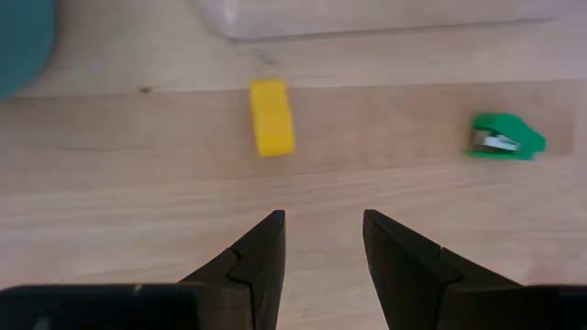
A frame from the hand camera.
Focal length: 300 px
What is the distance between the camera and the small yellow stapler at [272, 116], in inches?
roughly 5.4 in
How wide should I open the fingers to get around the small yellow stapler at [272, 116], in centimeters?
roughly 1.8 cm
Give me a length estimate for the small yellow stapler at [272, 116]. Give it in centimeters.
roughly 3.8 cm
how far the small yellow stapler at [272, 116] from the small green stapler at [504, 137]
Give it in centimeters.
roughly 13.5 cm
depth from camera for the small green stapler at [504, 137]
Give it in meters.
roughly 0.169 m
